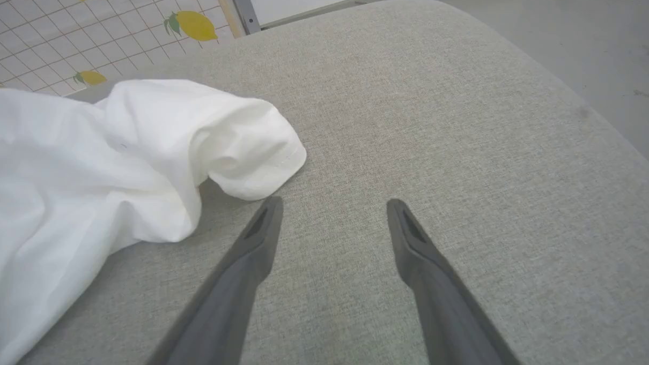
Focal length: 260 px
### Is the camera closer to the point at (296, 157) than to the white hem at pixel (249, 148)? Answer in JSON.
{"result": false}

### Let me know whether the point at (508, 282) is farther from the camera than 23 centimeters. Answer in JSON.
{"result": false}

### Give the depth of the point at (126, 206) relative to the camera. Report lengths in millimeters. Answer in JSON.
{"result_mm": 147}

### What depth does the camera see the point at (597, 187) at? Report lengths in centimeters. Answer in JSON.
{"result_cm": 16.5}

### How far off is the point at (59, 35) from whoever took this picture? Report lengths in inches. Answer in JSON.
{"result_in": 24.2}

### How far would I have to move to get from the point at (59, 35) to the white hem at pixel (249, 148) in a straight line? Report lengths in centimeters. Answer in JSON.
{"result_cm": 84.7}

